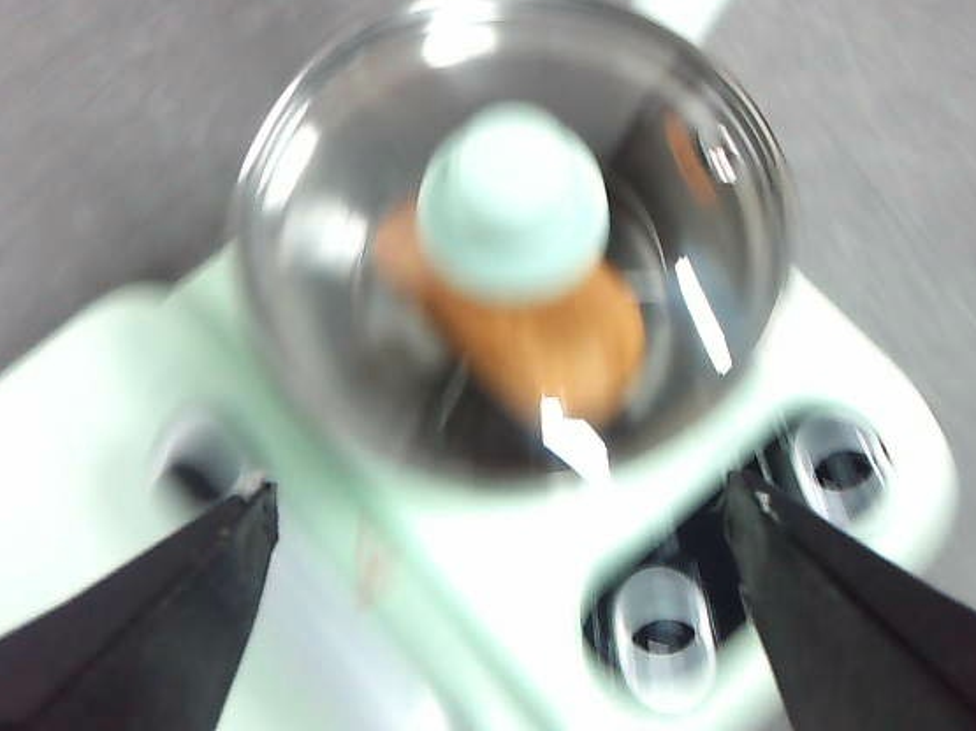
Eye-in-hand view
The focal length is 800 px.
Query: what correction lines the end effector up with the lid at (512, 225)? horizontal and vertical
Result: Right 0.0 inches, up 0.9 inches.
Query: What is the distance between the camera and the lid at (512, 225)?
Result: Approximately 7.5 inches.
